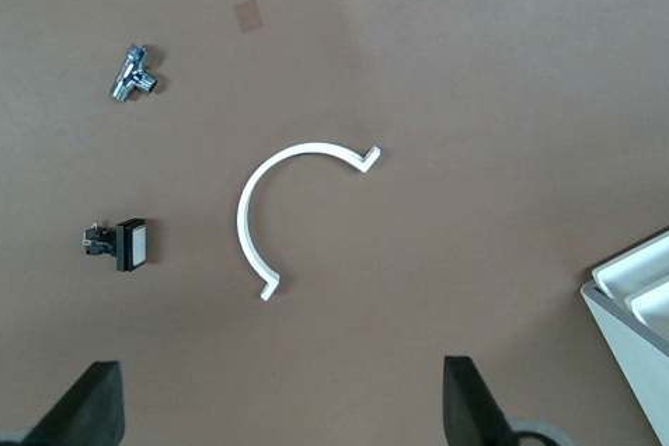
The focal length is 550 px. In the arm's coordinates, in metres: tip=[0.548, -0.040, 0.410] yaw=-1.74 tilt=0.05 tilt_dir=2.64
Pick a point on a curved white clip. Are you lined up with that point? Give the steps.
Curved white clip: pixel (313, 147)
Going straight down, the gripper lands at: (316, 170)
Offset right in the picture: about -0.003 m
Offset up in the picture: about 0.025 m
Picture right, in the arm's axes = (cos(yaw), sin(yaw)) = (cos(-1.74), sin(-1.74)) = (-0.168, -0.986)
Picture up, in the arm's axes = (-sin(yaw), cos(yaw)) = (0.986, -0.168)
Move = offset right * picture right + offset up * picture up = -0.003 * (-0.168, -0.986) + 0.025 * (0.986, -0.168) = (0.025, -0.001) m
New position = tip + move = (0.548, -0.040) + (0.025, -0.001) = (0.573, -0.041) m
Distance to move = sqrt(0.025^2 + (-0.001)^2) = 0.025 m
Lined up (within 0.02 m)? 0.025 >= 0.02, so no
